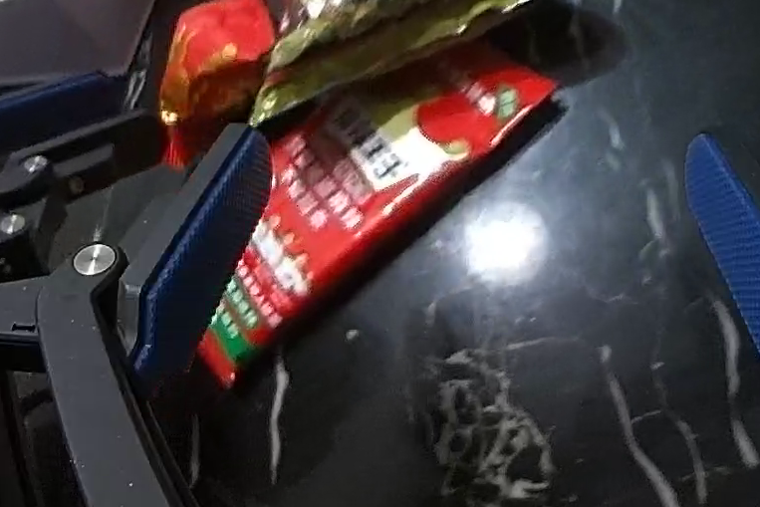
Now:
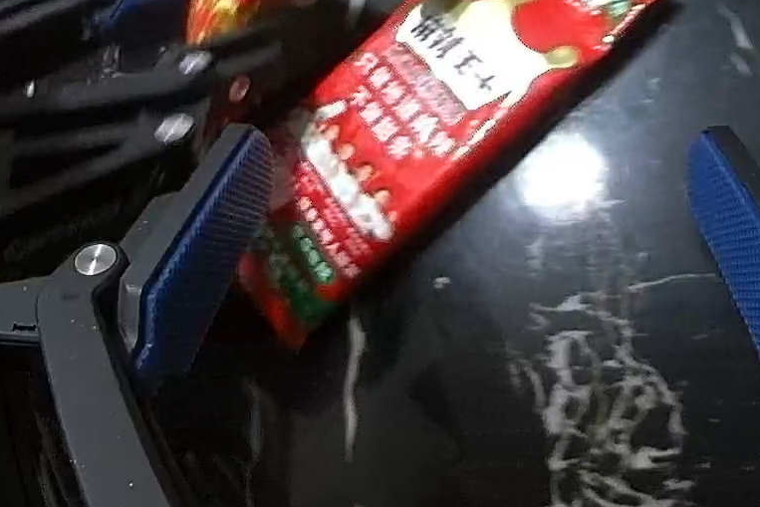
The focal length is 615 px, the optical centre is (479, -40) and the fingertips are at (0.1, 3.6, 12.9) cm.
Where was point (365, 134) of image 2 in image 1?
[290, 207]
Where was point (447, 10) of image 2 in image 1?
[363, 106]
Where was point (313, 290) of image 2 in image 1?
[242, 334]
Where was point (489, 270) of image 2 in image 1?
[391, 327]
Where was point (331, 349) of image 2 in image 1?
[258, 386]
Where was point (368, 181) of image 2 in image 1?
[291, 245]
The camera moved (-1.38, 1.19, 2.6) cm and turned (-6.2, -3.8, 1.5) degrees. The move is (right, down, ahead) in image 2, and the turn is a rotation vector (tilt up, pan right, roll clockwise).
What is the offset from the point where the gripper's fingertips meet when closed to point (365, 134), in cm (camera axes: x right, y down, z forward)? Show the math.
Same point in image 1: (290, 207)
Lens distortion: too large to triangulate
Depth ~ 14.7 cm
Right of the camera ~ -2.9 cm
Down from the camera ~ 4.3 cm
Offset = (right, down, depth) - fingertips = (-2.9, 4.3, 14.7) - (0.1, 3.6, 12.9) = (-3.0, 0.7, 1.8) cm
Would closing now pinch that exact spot? no
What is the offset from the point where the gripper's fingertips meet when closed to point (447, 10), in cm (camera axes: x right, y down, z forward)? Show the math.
Same point in image 1: (363, 106)
Lens distortion: too large to triangulate
Depth ~ 16.2 cm
Right of the camera = (x - centre x) * depth / focal length = (447 - 479) * 16.2 / 615 = -0.8 cm
Down from the camera = (y - centre y) * depth / focal length = (10 - (-40)) * 16.2 / 615 = 1.3 cm
Offset = (right, down, depth) - fingertips = (-0.8, 1.3, 16.2) - (0.1, 3.6, 12.9) = (-0.9, -2.3, 3.3) cm
Would closing now pinch that exact spot? no
